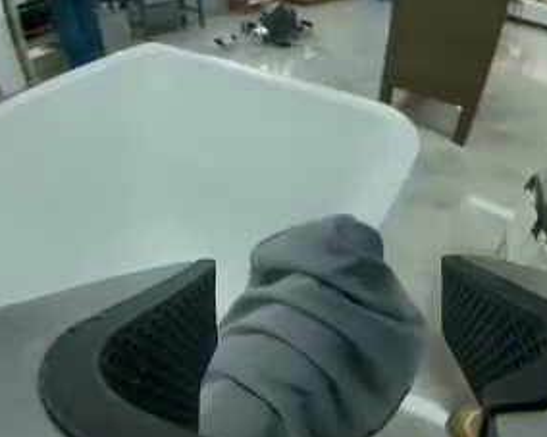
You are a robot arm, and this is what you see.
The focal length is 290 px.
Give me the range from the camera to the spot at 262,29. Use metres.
2.305 m
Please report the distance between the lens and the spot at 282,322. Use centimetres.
21.4 cm
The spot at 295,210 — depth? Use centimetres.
57.7 cm
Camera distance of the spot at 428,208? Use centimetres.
96.7 cm
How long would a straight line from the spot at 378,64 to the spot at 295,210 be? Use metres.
1.833 m
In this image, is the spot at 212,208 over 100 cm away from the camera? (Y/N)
N
